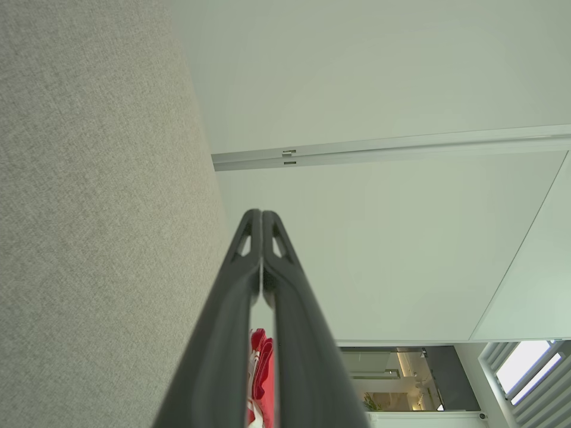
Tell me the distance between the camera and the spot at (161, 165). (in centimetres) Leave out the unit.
25.8

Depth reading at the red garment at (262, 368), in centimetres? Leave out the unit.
51.2

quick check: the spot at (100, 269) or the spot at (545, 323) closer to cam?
spot at (100, 269)

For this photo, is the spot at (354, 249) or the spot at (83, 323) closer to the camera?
spot at (83, 323)

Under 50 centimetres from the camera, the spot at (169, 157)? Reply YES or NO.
YES

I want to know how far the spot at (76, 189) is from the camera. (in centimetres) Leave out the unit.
15.8

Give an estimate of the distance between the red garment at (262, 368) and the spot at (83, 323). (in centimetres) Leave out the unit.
41.0

